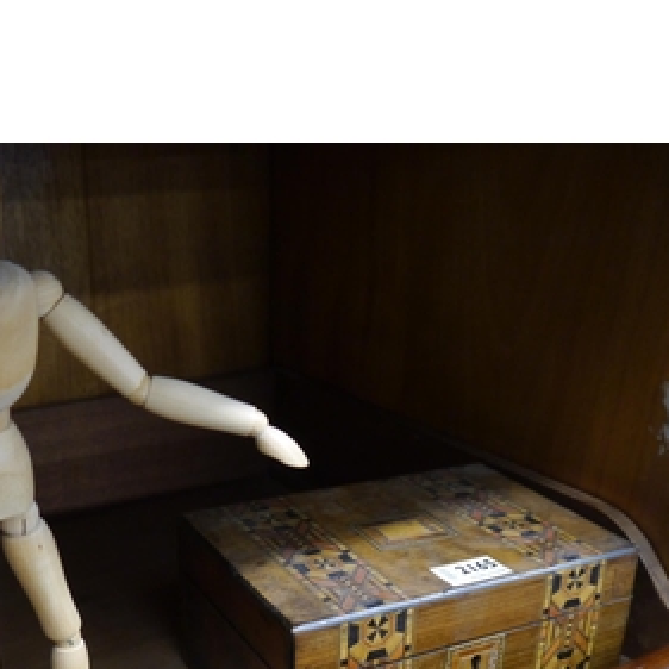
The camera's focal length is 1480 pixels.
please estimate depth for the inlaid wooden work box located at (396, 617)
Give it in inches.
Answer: 33.7
